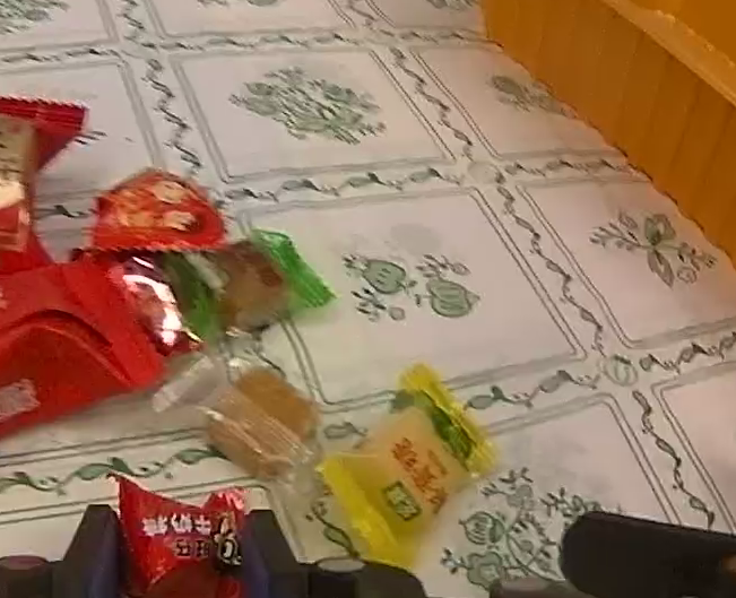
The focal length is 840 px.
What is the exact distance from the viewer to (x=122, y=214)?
0.202m

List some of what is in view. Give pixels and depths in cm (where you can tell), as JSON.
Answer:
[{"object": "yellow candy", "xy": [407, 473], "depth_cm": 17.7}, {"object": "clear-wrapped brown sweet", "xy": [260, 413]}, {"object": "large red packet", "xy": [11, 377], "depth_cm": 16.5}, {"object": "small red candy", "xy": [183, 543], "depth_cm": 14.5}, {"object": "green-ended sweet", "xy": [249, 280], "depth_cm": 20.5}]

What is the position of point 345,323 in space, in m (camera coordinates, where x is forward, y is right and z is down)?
(0.223, -0.006, 0.006)

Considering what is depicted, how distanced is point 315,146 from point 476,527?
138mm

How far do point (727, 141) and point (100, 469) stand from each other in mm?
218

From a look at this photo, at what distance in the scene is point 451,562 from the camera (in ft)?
0.601

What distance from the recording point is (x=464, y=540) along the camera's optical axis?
0.615ft

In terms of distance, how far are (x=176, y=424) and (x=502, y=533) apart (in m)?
0.080

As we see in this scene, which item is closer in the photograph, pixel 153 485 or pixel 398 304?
pixel 153 485

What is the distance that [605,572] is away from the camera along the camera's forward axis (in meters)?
0.162

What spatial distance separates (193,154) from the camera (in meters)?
0.257

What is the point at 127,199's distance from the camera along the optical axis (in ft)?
0.673

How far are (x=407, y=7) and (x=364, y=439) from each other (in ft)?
0.788

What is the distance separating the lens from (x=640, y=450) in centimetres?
21.9

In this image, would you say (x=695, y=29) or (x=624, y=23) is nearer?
(x=624, y=23)

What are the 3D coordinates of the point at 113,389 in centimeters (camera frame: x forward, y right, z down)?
(17.5, -5.4, 1.9)

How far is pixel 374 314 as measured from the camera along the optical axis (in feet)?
0.750

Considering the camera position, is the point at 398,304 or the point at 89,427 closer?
the point at 89,427
